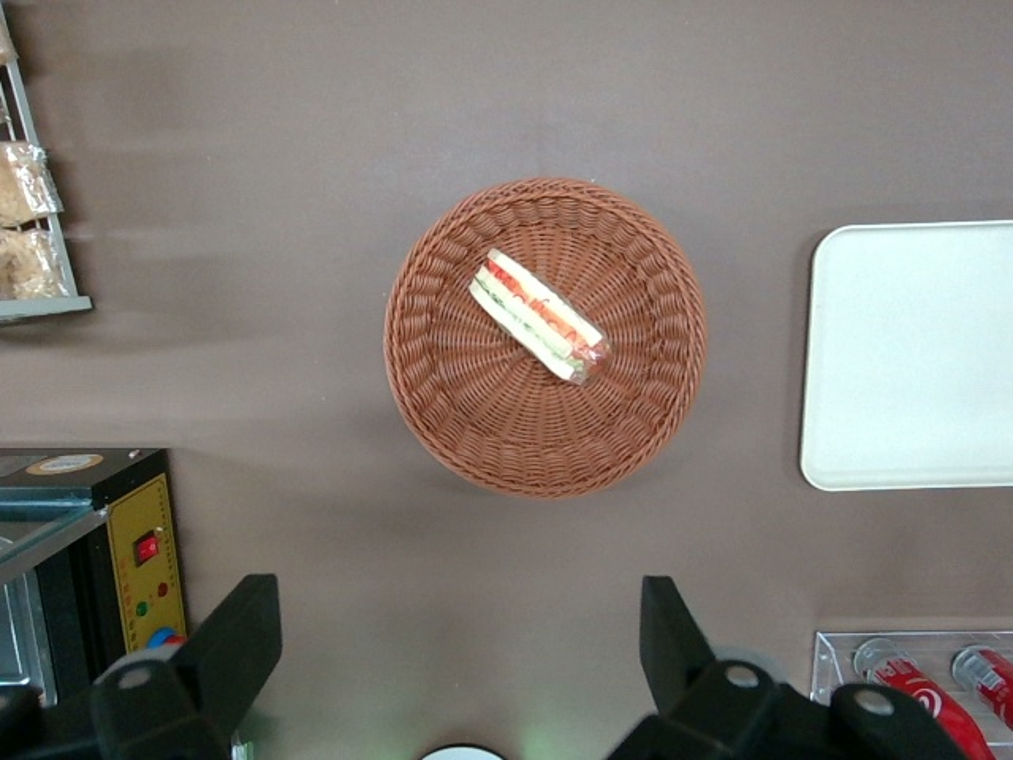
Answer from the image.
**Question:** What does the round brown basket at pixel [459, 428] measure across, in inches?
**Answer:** Approximately 11.4 inches

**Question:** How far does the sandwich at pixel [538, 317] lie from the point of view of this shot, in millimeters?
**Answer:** Approximately 511 millimeters

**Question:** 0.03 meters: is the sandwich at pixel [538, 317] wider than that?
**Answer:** Yes

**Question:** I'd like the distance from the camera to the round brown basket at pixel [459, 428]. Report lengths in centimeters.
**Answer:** Approximately 61.1 centimeters

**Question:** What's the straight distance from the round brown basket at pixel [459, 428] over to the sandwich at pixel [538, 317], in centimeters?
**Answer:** Approximately 15.9 centimeters

